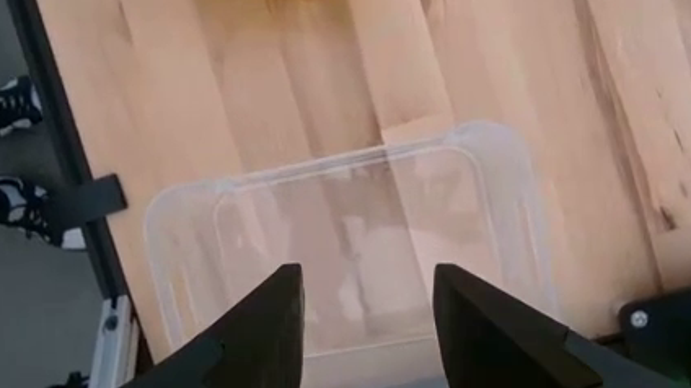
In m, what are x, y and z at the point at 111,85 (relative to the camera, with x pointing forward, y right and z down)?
(0.351, -0.158, -0.073)

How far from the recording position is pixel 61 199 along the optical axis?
0.35 metres

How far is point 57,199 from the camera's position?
0.35m

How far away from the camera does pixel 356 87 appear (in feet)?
1.11

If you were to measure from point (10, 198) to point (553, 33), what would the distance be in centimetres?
112.5

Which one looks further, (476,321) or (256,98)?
(256,98)

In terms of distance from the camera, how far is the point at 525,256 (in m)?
0.34

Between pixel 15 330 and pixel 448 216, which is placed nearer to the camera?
pixel 448 216

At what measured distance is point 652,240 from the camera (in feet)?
1.09

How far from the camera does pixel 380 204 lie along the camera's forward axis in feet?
1.13

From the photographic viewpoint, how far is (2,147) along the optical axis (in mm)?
1203

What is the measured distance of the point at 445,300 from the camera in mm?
98

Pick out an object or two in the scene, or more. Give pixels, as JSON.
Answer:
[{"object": "clear basket", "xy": [346, 246]}]

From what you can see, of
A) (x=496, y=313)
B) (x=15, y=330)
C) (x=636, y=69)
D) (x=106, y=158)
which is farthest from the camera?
(x=15, y=330)

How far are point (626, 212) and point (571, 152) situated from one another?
0.05 metres

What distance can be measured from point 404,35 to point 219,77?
0.402 feet

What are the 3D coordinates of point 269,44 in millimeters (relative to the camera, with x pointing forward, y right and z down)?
(339, -49, -96)

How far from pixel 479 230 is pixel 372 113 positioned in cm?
10.1
